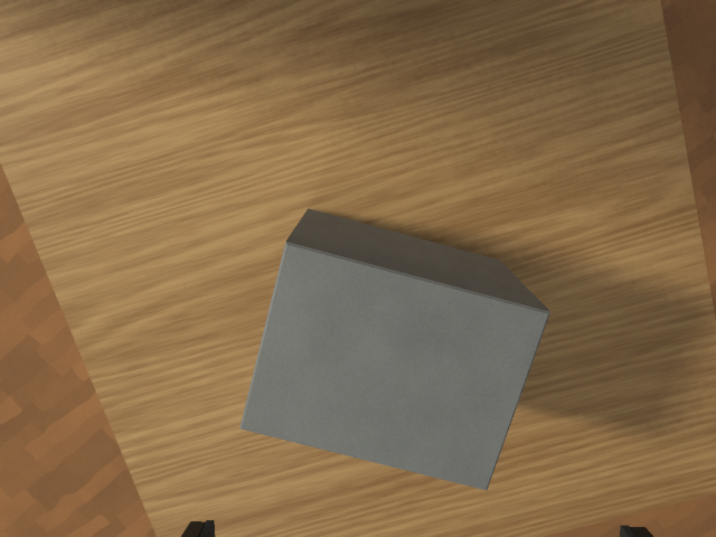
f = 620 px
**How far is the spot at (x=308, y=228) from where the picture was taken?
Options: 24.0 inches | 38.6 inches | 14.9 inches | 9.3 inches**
9.3 inches

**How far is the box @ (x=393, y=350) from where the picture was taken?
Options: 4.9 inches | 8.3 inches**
8.3 inches

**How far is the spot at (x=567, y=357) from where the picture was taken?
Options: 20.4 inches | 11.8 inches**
11.8 inches

